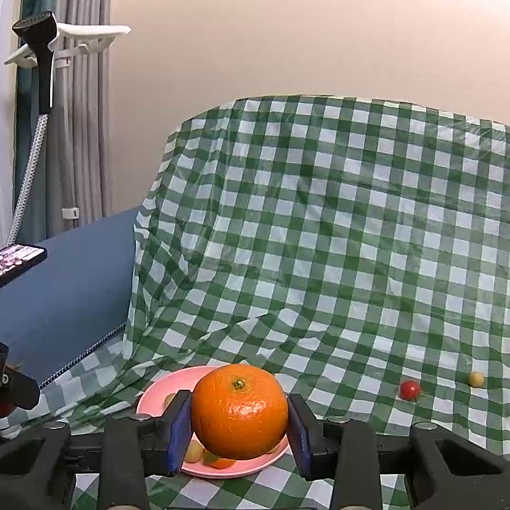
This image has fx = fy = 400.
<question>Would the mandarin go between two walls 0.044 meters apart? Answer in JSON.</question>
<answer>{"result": true}</answer>
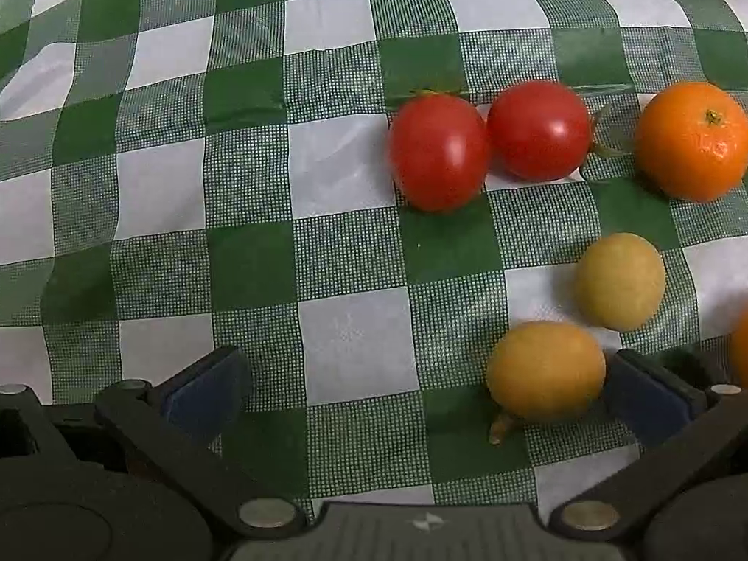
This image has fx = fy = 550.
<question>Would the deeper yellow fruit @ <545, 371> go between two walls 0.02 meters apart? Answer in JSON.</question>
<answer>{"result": false}</answer>
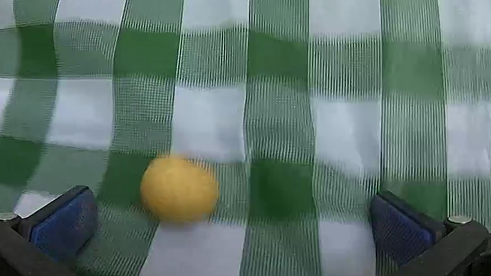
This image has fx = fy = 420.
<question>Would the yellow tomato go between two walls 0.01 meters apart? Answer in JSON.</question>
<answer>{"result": false}</answer>
